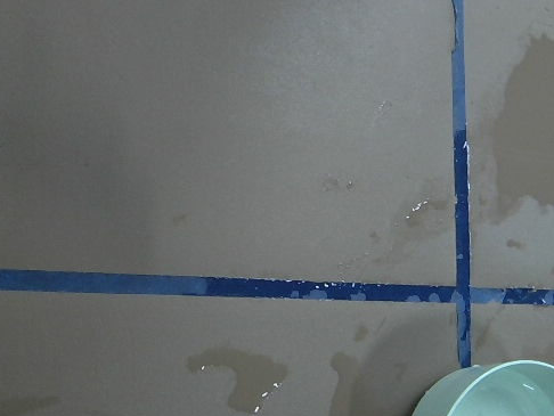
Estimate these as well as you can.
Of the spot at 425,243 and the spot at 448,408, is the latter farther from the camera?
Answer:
No
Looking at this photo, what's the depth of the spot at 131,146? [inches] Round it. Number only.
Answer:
11
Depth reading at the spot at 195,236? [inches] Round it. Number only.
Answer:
11
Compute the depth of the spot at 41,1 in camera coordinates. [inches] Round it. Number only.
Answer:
11
